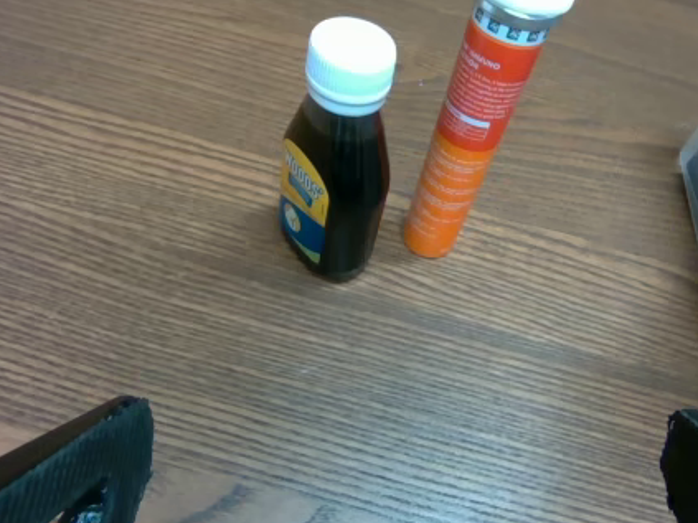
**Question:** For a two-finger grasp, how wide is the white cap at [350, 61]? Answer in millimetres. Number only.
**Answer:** 28

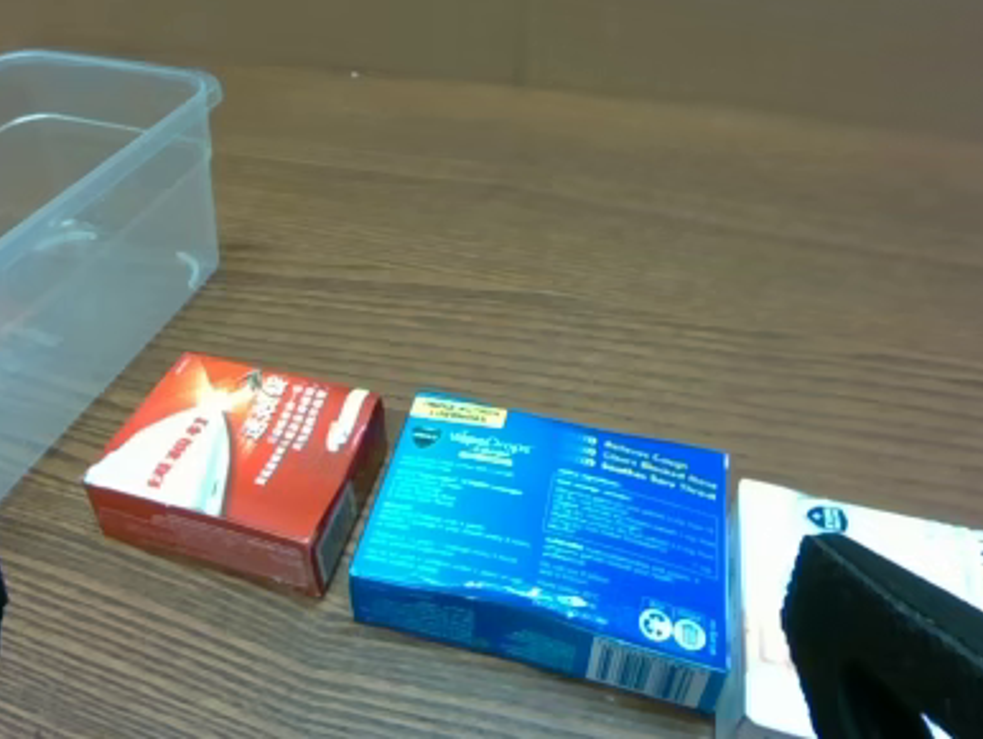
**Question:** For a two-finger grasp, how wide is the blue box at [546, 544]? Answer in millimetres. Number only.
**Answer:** 111

